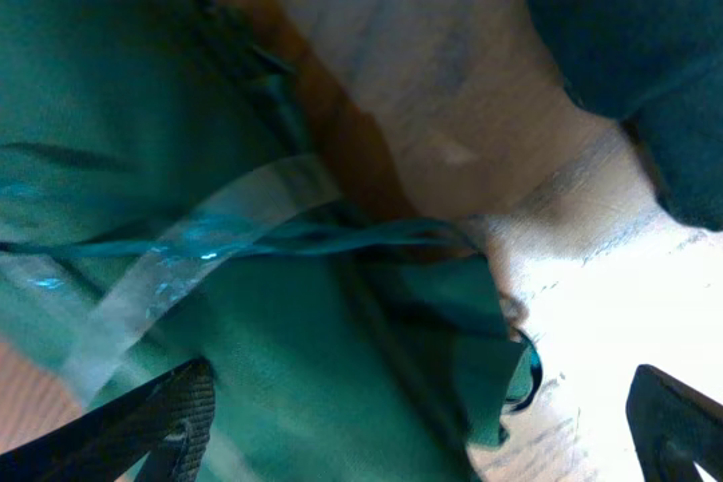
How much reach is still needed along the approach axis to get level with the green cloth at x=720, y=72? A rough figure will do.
Roughly 0.02 meters ahead of the tips.
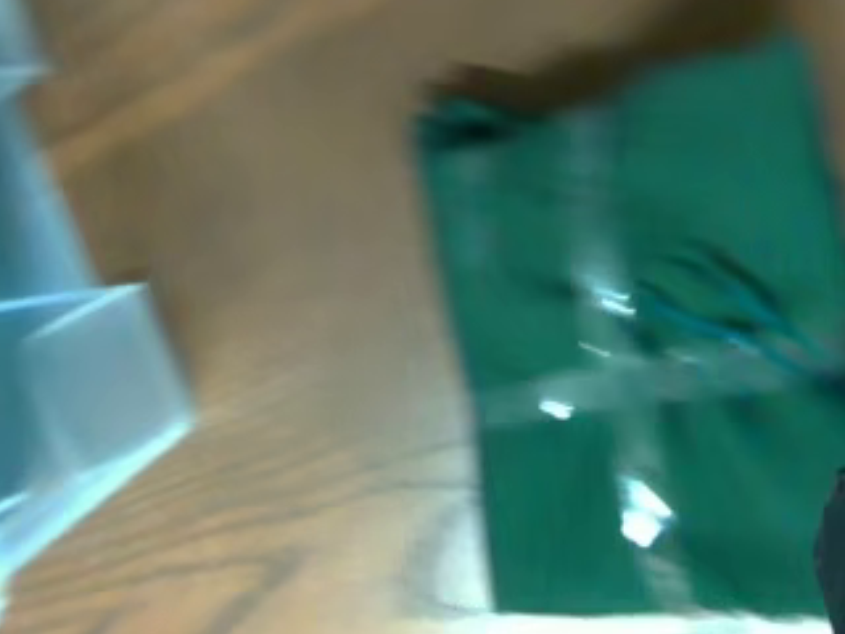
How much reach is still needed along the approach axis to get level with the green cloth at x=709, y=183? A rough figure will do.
Roughly 0.15 meters ahead of the tips.
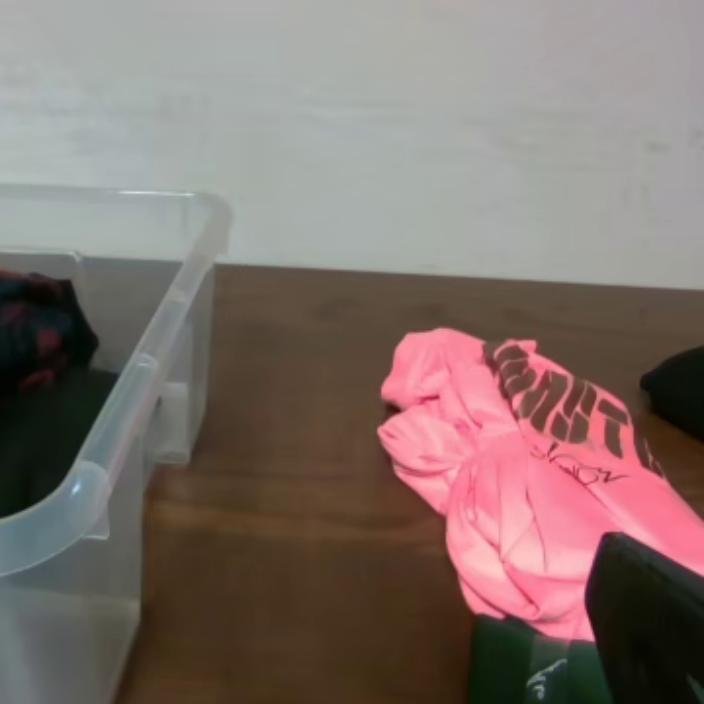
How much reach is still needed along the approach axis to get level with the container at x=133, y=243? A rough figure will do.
Roughly 0.30 meters ahead of the tips.
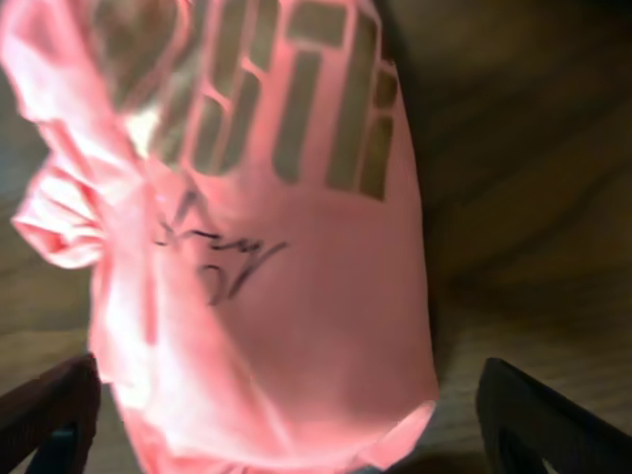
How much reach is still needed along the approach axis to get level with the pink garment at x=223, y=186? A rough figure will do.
Roughly 0.05 meters ahead of the tips.
